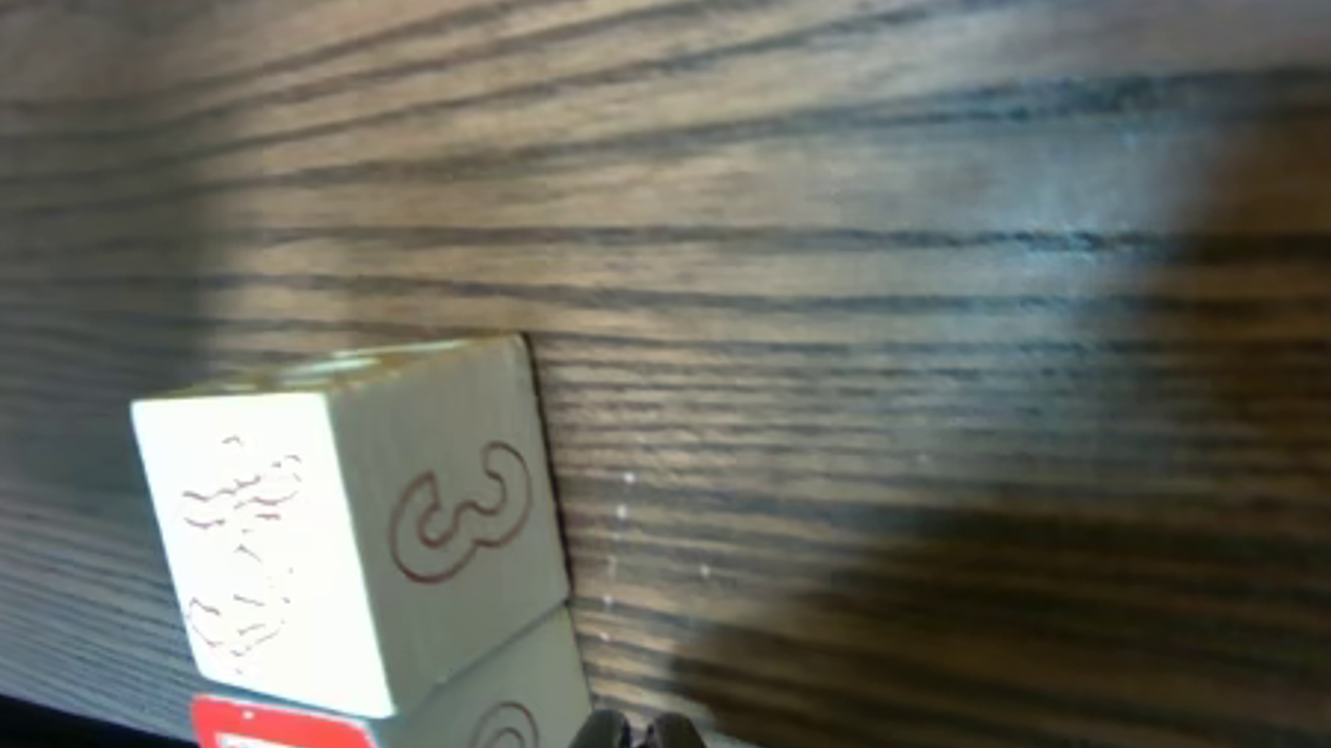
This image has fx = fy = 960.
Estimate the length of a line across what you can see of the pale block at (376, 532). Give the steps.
Physical span ≈ 3.9 cm
Opposite edges: (175, 579), (550, 492)
Span in pixels = √((550 - 175)² + (579 - 492)²) = 385 px
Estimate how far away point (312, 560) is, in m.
0.085
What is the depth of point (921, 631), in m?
0.088
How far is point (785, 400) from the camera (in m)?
0.090
